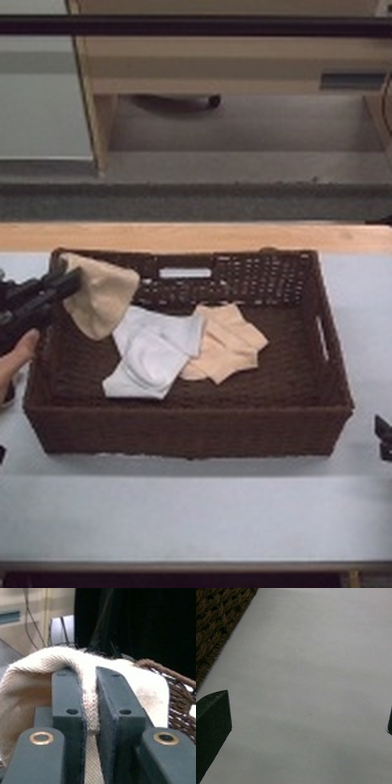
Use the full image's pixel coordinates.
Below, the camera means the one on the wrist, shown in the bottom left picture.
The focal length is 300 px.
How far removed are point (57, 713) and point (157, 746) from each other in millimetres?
27

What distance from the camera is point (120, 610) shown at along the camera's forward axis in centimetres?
166.5

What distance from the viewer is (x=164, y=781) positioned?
2.51 inches

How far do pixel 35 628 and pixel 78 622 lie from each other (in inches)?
10.17

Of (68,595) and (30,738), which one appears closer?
(30,738)

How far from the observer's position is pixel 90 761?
0.101 m

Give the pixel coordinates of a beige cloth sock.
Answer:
(29, 696)

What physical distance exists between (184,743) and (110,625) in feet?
5.303

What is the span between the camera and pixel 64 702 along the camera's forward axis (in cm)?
8.6

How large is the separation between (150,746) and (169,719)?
1.289ft

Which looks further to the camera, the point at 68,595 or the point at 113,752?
the point at 68,595

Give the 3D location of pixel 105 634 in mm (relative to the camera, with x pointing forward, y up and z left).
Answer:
(1673, 287, -37)

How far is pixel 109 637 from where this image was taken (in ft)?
5.554

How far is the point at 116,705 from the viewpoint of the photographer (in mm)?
86

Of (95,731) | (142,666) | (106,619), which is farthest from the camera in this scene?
(106,619)

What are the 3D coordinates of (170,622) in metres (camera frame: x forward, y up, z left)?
(1.563, 0.324, -0.364)

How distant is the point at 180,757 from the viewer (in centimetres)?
6.9

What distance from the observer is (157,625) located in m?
1.626
